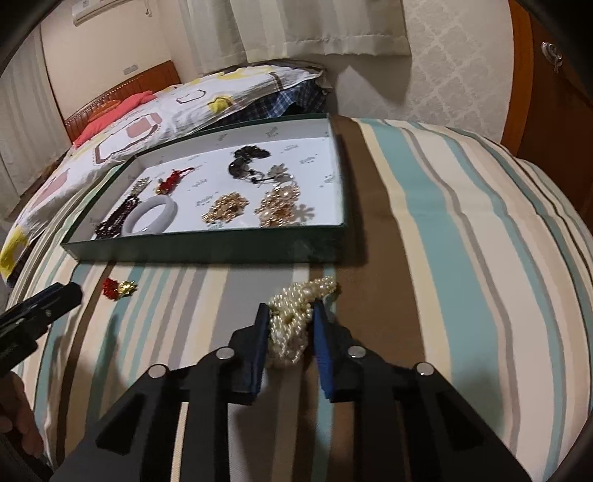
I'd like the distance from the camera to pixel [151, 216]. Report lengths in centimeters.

22.1 cm

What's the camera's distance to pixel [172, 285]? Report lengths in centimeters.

15.7 cm

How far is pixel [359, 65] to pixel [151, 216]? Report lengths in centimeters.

85.2 cm

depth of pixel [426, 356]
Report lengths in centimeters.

9.8 cm

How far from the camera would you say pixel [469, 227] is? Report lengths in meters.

0.148 m

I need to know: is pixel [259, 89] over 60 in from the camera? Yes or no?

no

